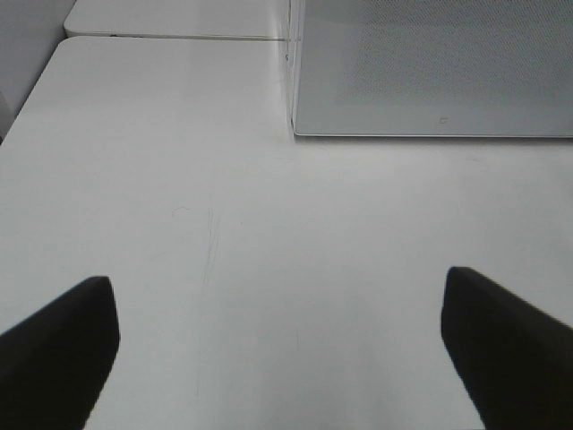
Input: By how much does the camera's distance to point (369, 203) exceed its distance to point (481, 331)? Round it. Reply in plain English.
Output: Looks like 37 cm.
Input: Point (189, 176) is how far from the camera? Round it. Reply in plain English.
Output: 49 cm, roughly.
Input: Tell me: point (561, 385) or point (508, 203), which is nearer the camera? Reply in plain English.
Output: Point (561, 385), by the look of it.
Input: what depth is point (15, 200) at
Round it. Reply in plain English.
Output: Depth: 46 cm.
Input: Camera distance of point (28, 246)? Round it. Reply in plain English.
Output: It's 43 cm away.
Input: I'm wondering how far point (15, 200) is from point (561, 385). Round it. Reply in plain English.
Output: Just about 51 cm.
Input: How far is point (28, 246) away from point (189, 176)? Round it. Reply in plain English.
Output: 17 cm
